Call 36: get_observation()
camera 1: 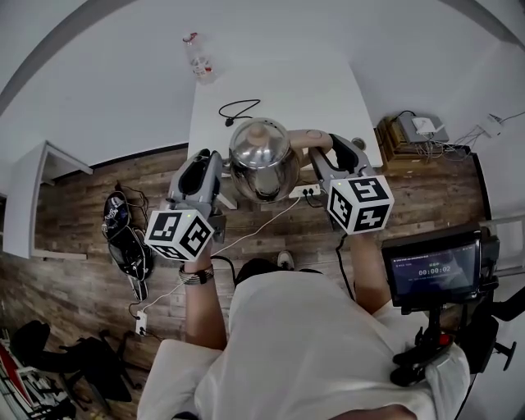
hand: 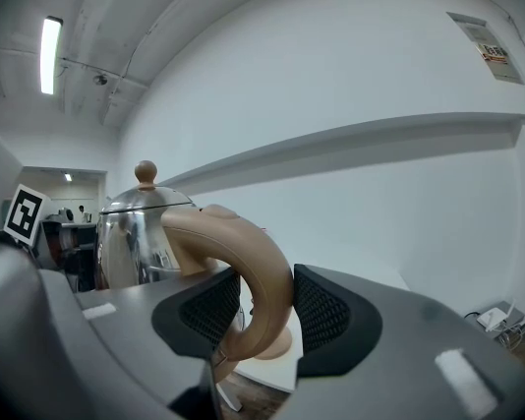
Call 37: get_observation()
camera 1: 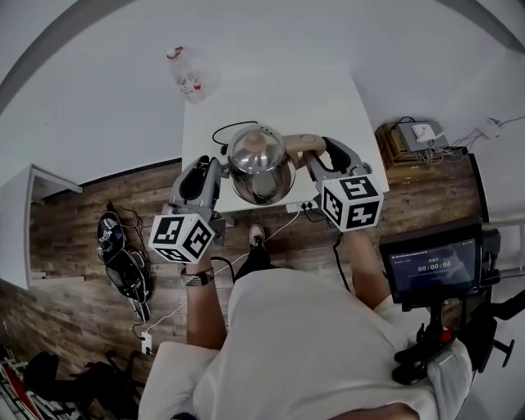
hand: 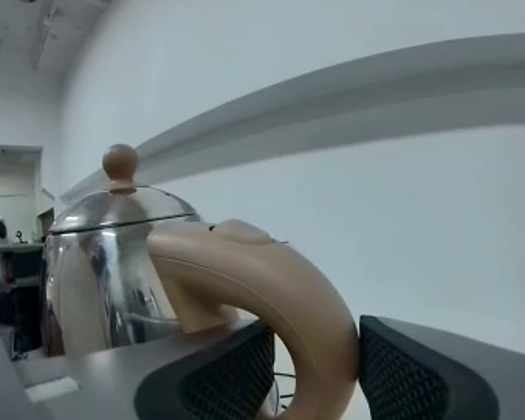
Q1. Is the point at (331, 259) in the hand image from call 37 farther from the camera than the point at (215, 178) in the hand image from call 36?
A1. no

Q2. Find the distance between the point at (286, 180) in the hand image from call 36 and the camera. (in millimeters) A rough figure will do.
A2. 722 millimetres

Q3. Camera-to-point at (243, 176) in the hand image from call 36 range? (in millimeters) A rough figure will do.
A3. 851 millimetres

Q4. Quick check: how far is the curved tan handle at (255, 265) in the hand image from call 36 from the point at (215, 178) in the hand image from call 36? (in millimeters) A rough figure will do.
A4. 959 millimetres

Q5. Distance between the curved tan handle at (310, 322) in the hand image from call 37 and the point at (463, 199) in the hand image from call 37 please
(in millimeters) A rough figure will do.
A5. 516 millimetres

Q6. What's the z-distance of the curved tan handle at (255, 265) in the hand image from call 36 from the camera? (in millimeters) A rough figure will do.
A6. 94 millimetres

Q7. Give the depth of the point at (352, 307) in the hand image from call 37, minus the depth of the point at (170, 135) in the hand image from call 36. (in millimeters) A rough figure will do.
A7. -385 millimetres

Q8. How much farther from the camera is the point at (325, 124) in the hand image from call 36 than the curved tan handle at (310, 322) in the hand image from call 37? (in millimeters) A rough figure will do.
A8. 377 millimetres

